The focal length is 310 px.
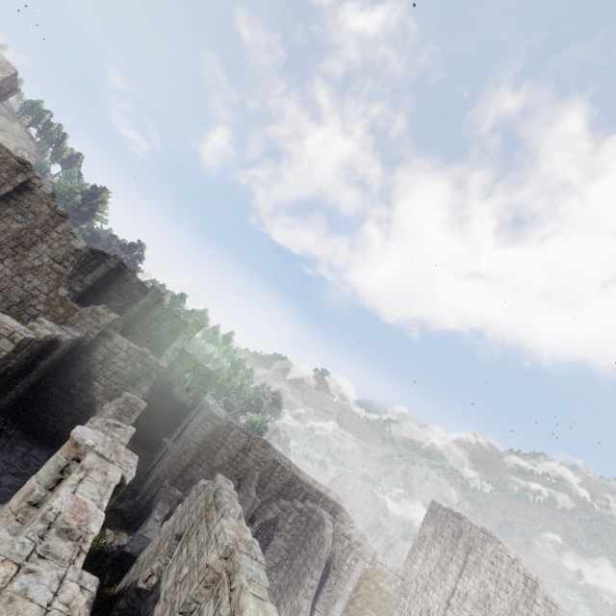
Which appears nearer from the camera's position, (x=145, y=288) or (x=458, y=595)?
(x=458, y=595)

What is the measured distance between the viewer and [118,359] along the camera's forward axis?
66.7 feet

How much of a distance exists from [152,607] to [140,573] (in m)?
3.98

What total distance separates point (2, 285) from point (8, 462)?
10.2 metres

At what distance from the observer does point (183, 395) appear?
120ft

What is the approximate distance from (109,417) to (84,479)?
11546 mm

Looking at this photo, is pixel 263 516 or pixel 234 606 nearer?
pixel 234 606

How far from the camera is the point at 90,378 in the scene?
19.6 metres

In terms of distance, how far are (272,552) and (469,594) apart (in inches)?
523

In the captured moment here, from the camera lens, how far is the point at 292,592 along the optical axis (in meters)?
19.4

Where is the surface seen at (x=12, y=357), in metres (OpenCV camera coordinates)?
(-10.48, 1.76, 10.91)

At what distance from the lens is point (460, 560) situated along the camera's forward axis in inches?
886

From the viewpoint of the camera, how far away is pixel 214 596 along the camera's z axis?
23.3 feet

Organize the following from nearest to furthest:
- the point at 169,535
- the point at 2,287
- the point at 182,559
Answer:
the point at 182,559, the point at 169,535, the point at 2,287

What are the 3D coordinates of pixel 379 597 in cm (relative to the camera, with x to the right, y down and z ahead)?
(542, 2185, 2327)

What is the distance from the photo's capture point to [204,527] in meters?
10.4

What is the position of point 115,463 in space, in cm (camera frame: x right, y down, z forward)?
(-425, 342, 679)

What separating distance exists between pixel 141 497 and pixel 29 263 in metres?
16.0

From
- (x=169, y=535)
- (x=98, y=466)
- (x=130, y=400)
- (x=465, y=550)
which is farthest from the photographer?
(x=465, y=550)

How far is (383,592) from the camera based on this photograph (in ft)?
76.9

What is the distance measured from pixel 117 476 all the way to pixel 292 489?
75.5ft

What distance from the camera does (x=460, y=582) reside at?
69.6ft

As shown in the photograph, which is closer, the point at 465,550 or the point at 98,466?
the point at 98,466
